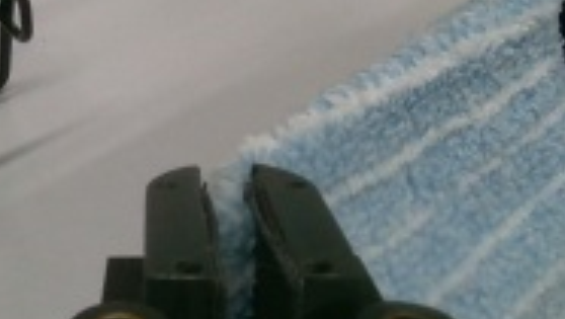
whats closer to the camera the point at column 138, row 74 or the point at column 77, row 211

the point at column 77, row 211

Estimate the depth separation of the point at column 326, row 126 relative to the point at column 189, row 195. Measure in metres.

0.027 m

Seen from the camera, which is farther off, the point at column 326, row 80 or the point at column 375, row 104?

the point at column 326, row 80

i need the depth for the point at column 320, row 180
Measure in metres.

0.120 m

